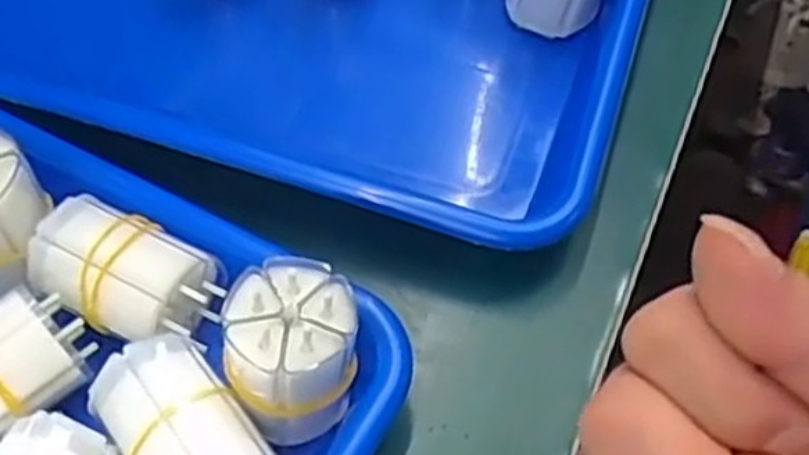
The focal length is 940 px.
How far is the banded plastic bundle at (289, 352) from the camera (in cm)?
29.4
